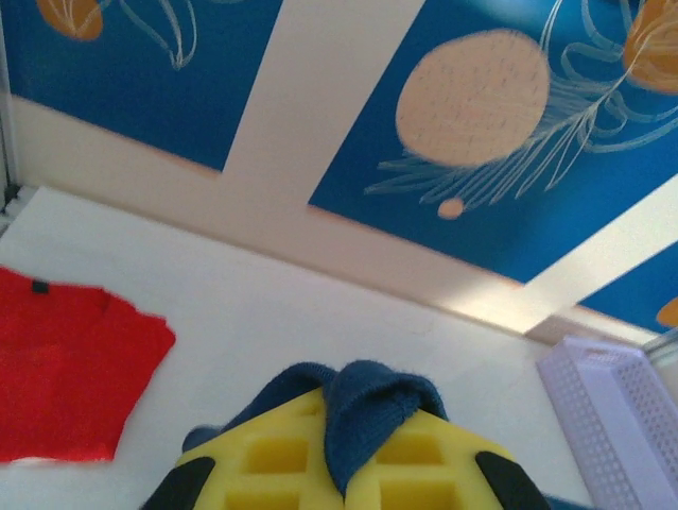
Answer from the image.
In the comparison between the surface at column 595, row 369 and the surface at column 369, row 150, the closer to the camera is the surface at column 369, row 150.
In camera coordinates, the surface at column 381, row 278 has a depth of 722 mm.
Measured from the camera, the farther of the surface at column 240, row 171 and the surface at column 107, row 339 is the surface at column 240, row 171.
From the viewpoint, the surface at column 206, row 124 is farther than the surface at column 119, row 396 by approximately 74 mm.
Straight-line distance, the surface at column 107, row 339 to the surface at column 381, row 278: 425 mm.
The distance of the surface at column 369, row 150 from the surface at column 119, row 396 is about 399 mm.
